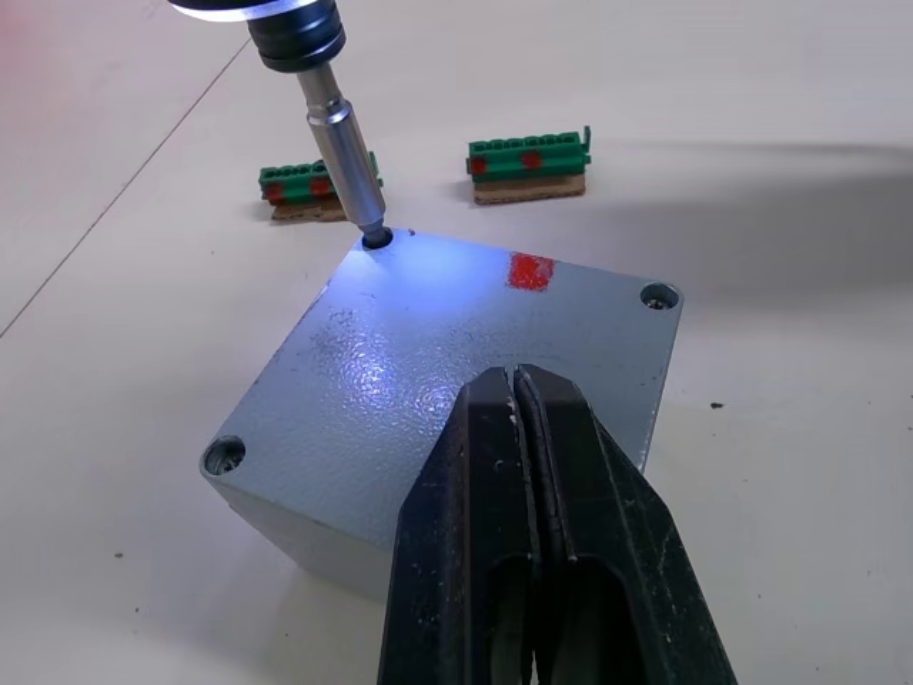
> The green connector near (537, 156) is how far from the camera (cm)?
It's 21.7 cm away.
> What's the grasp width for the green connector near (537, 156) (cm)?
1.6 cm
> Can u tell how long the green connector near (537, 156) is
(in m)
Roughly 0.047 m.
